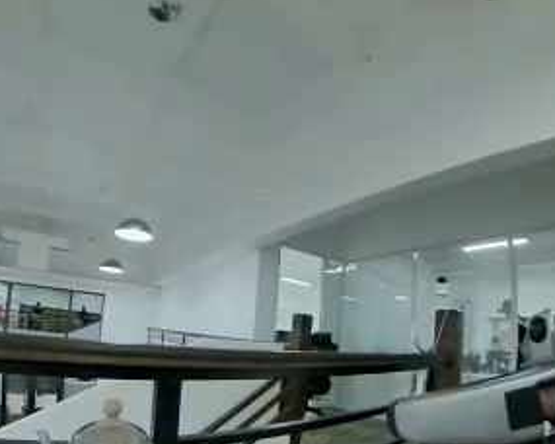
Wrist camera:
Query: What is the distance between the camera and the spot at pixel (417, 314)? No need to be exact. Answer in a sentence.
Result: It's about 372 cm away.
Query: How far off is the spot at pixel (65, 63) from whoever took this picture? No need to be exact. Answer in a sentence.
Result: That's 261 cm.
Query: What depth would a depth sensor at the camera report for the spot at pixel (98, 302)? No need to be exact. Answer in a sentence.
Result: The camera is 539 cm from the spot at pixel (98, 302).
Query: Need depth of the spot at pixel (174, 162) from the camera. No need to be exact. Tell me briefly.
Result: 413 cm, roughly.
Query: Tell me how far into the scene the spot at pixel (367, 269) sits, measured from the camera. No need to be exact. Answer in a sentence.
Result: The camera is 455 cm from the spot at pixel (367, 269).
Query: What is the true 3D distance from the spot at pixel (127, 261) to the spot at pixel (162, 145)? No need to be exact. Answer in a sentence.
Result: They're about 305 cm apart.
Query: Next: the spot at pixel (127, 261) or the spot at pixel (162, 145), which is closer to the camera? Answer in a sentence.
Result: The spot at pixel (162, 145) is closest.
